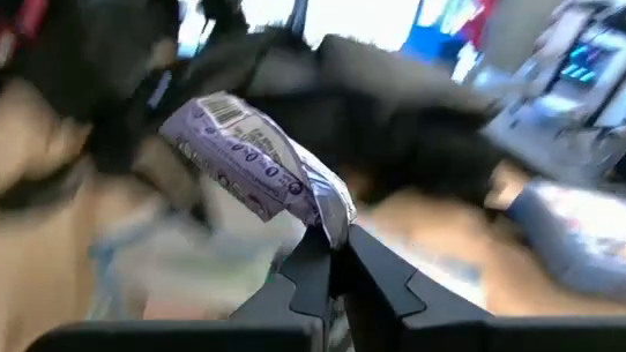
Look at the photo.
Q: I'd like to know how much farther the surface at (320, 73) is than the surface at (205, 294) from where the camera is. Measure in cm.
A: ~15.4 cm
Q: how far the surface at (511, 236) from the surface at (335, 73)
Measure in cm.
A: ~30.0 cm
Q: I need to know which is nearer the camera, the surface at (359, 169) or the surface at (235, 260).
A: the surface at (235, 260)
